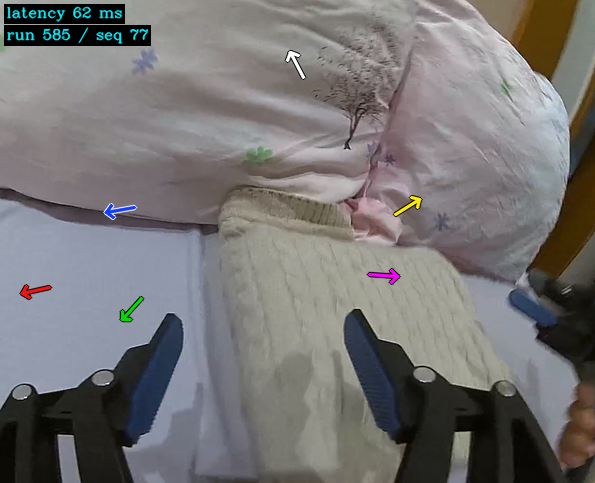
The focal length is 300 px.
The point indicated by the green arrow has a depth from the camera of 165 mm.
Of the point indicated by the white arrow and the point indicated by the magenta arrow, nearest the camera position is the point indicated by the white arrow.
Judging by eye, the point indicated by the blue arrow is 221 mm from the camera.
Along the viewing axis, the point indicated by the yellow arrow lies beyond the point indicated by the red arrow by 188 mm.
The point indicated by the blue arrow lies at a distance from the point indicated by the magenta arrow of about 253 mm.
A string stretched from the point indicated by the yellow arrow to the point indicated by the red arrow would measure 382 mm.
